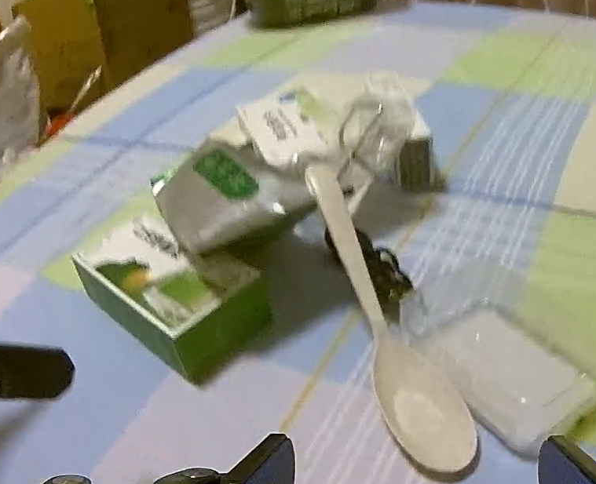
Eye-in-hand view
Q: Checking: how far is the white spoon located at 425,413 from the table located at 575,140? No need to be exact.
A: A straight line from the white spoon located at 425,413 to the table located at 575,140 would be 27 centimeters long.
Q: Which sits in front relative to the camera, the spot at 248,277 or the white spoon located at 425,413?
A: Out of the spot at 248,277 and the white spoon located at 425,413, closest to the camera is the white spoon located at 425,413.
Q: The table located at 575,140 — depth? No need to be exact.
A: The table located at 575,140 appears at a camera distance of 39 centimeters.
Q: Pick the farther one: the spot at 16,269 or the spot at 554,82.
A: Comparing the spot at 16,269 with the spot at 554,82, the object at greater depth is the spot at 554,82.
